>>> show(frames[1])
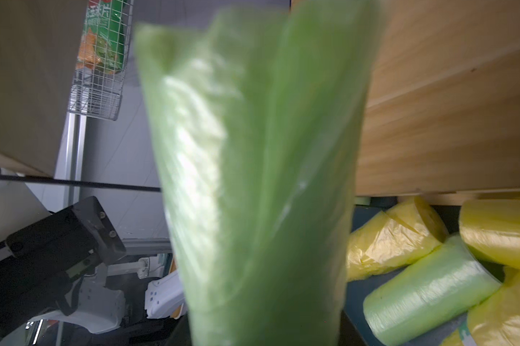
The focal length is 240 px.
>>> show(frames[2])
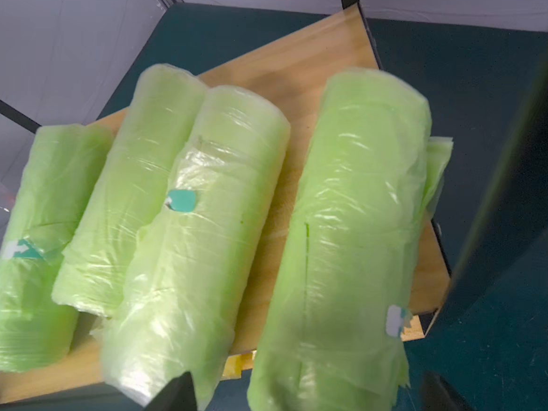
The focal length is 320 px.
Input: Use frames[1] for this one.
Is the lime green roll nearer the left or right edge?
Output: right
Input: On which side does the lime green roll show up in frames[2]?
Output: left
